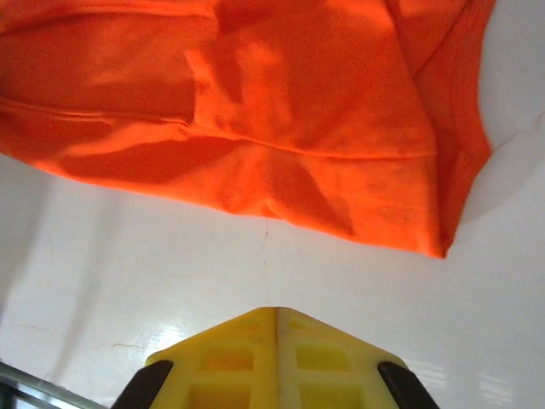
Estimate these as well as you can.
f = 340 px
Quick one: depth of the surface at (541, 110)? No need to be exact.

20 centimeters

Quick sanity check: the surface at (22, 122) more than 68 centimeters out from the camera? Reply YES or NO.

NO

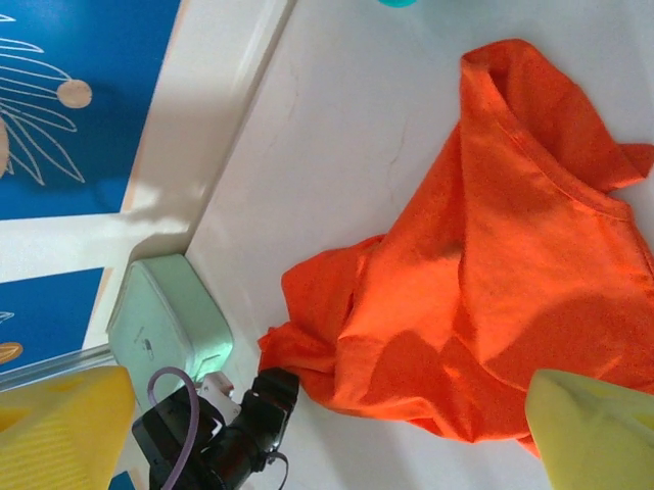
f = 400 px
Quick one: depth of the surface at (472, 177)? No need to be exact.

35 centimeters

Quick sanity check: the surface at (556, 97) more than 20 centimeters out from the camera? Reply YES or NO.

YES

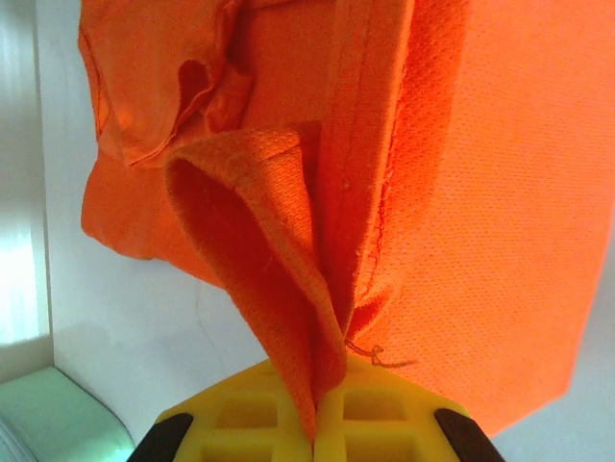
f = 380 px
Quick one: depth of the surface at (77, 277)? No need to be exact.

43 centimeters

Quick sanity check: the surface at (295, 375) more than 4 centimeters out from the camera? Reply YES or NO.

YES

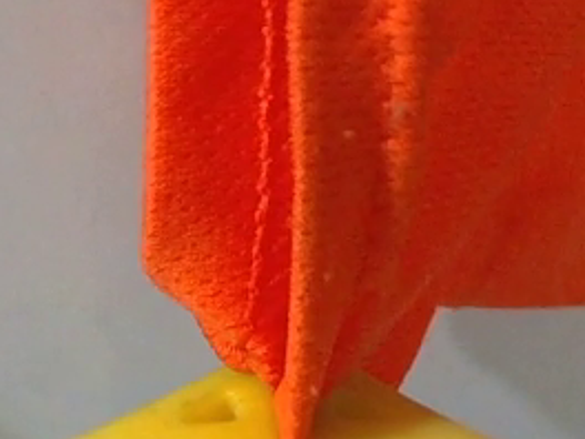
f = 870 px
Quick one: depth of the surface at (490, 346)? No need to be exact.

21 centimeters

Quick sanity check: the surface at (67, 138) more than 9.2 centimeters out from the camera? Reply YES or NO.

YES

